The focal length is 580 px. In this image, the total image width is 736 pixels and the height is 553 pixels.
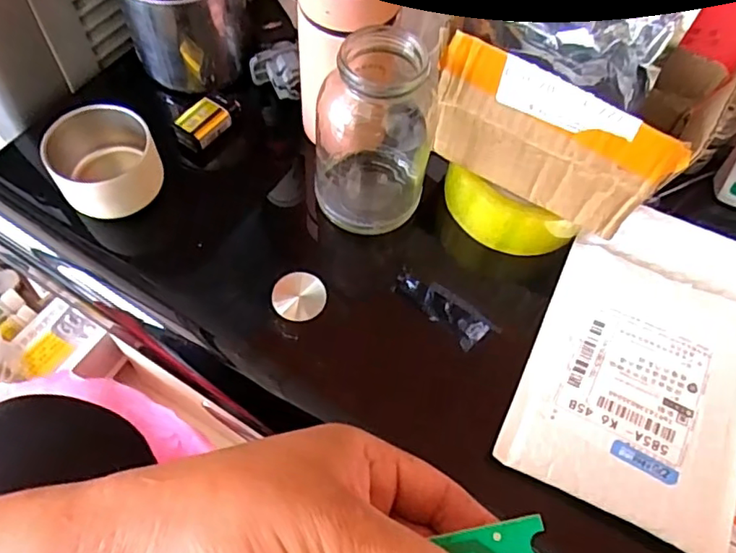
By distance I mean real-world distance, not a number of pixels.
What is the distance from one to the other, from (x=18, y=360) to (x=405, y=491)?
0.51 metres

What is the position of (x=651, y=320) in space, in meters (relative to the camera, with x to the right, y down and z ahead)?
(0.178, 0.027, 0.364)

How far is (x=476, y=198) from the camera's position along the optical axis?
1.241 ft

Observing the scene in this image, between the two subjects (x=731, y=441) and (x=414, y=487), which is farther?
(x=731, y=441)

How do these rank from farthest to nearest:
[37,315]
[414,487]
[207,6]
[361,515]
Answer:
1. [37,315]
2. [207,6]
3. [414,487]
4. [361,515]

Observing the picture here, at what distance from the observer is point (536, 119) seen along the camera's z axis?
0.32 metres

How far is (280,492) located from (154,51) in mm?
359

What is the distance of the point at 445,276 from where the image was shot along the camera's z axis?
0.49m

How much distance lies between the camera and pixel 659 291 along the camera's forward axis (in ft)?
1.23

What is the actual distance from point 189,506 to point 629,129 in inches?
10.25

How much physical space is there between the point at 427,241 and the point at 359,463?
0.29 m

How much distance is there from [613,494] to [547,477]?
0.03m

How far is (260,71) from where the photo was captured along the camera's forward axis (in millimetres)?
446

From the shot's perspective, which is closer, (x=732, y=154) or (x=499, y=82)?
(x=499, y=82)

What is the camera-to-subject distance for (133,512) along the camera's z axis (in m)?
0.17

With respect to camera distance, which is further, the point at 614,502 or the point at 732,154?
the point at 732,154

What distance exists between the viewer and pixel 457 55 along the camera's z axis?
12.48 inches

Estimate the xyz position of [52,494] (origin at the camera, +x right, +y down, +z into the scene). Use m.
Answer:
(-0.099, 0.068, 0.182)

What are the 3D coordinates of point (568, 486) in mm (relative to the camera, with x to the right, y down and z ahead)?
(110, 115, 317)

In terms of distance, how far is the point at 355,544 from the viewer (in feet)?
0.56

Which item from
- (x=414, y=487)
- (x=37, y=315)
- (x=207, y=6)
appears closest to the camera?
(x=414, y=487)

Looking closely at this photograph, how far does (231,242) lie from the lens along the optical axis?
34.33 inches

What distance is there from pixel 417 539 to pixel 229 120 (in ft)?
1.11
